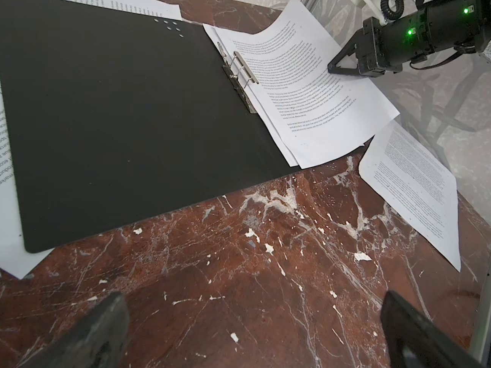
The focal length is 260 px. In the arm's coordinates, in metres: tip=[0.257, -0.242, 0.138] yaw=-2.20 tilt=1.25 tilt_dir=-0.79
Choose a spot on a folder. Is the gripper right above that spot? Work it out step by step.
Folder: at (137, 136)
Spot straight below the gripper: (172, 360)
Offset right in the picture ≈ -0.075 m
Offset up in the picture ≈ 0.172 m
Picture right, in the arm's axes = (cos(yaw), sin(yaw)) = (cos(-2.20), sin(-2.20)) = (-0.589, -0.808)
Picture up, in the arm's axes = (-sin(yaw), cos(yaw)) = (0.808, -0.589)
Move = offset right · picture right + offset up · picture up = -0.075 · (-0.589, -0.808) + 0.172 · (0.808, -0.589) = (0.183, -0.041) m
New position = tip + move = (0.257, -0.242) + (0.183, -0.041) = (0.440, -0.283) m
Distance to move = √(0.183² + (-0.041)²) = 0.188 m
Lined up (within 0.02 m)? 0.188 ≥ 0.02, so no
